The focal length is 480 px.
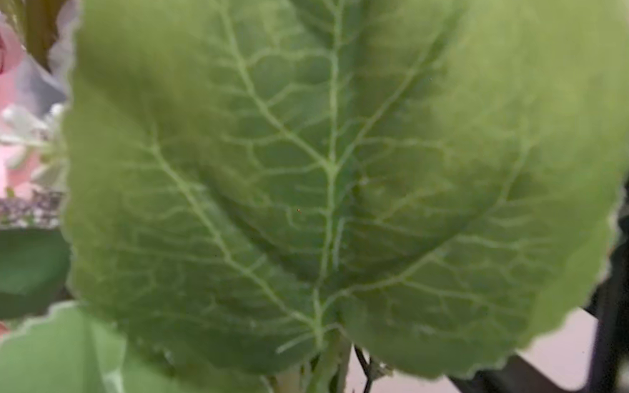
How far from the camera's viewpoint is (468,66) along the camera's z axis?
0.186 feet

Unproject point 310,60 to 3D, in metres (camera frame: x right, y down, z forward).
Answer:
(-0.001, -0.015, 0.056)

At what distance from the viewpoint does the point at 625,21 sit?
0.189ft

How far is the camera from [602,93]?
0.059 m

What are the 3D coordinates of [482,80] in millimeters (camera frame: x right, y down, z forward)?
(19, -13, 57)

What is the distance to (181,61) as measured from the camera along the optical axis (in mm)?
55

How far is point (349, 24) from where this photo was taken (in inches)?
2.19

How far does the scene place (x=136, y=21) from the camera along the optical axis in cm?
5.4

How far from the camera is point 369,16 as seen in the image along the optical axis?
0.055m

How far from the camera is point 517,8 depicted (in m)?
0.056

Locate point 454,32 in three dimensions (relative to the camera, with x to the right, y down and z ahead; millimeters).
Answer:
(16, -17, 56)

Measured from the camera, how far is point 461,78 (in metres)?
0.057
